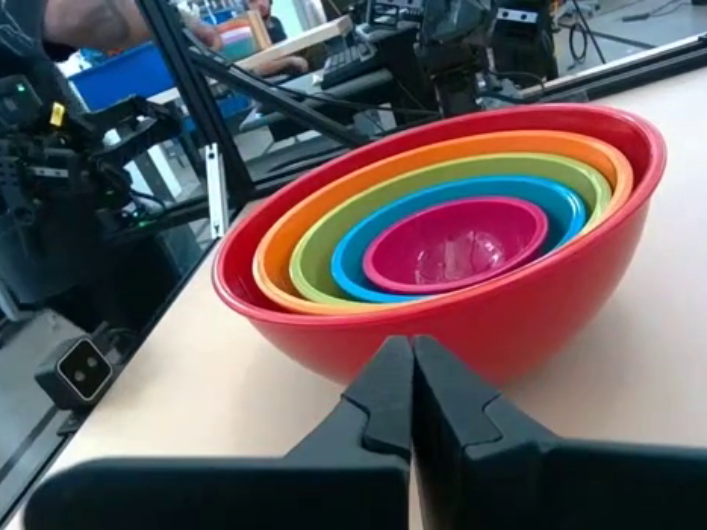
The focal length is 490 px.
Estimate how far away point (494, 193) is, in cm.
32.3
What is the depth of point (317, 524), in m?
0.036
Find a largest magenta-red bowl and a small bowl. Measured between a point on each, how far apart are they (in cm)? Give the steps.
Largest magenta-red bowl: pixel (509, 320), depth ≈ 18.9 cm
Small bowl: pixel (470, 240), depth ≈ 31.5 cm
Gap in the image plane ≈ 4.3 cm
Depth gap = 31.5 − 18.9 = 12.6 cm
Distance = √(gap in the image plane² + depth gap²) = √(4.3² + 12.6²) = 13.3 cm
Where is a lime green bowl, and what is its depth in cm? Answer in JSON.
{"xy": [311, 274], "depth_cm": 29.6}
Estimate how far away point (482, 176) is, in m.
0.334
